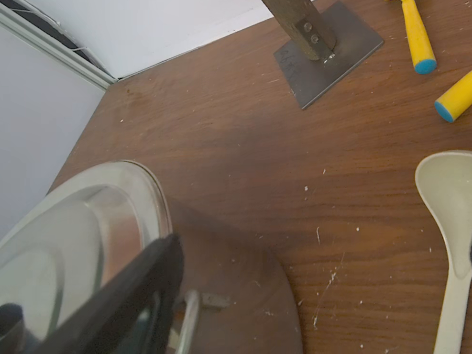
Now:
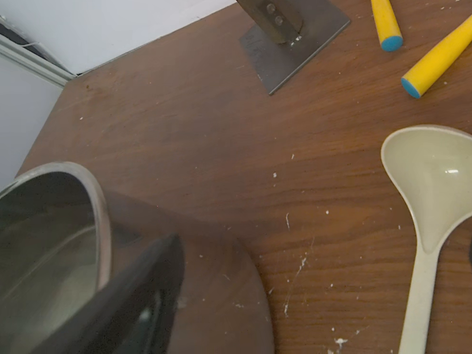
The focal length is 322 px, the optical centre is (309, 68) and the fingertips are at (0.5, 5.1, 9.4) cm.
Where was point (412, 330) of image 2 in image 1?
[443, 353]
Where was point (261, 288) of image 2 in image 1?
[291, 298]
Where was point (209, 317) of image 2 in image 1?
[239, 321]
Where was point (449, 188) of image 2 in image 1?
out of view
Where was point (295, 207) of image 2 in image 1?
[326, 221]
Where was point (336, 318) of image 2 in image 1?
[365, 335]
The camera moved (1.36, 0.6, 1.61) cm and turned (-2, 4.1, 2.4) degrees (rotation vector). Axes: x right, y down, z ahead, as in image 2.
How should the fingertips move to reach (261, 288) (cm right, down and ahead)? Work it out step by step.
In image 1: (291, 298)
Lens distortion: small
Corrected for the turn = (291, 298) rotated by (2, -4.1, -2.4) degrees = (278, 284)
Shift in x = 278 - 261 = 17 px
Pixels from centre = 278 - 309 = -31 px
Depth = (focal length × move right - pixels from centre × move ahead) / shift = (322 × 1.36 - (-31) × 1.61) / 17 = (437.92 - (-49.91)) / 17 = 487.83 / 17 = 28.7 cm
Right of the camera ≈ -4.3 cm
Down from the camera ≈ 18.3 cm
From the fingertips = (right, down, depth) - fingertips = (-4.3, 18.3, 28.7) - (0.5, 5.1, 9.4) = (-4.8, 13.2, 19.3) cm
Is that point where the fingertips would close? no
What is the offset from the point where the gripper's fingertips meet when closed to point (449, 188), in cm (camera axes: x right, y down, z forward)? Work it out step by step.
In image 1: out of view, so can't triangulate
Depth by eye ≈ 25.6 cm
Right of the camera ≈ 11.1 cm
Down from the camera ≈ 8.9 cm
From the fingertips = (right, down, depth) - fingertips = (11.1, 8.9, 25.6) - (0.5, 5.1, 9.4) = (10.6, 3.8, 16.2) cm
Is that point where the fingertips would close? no
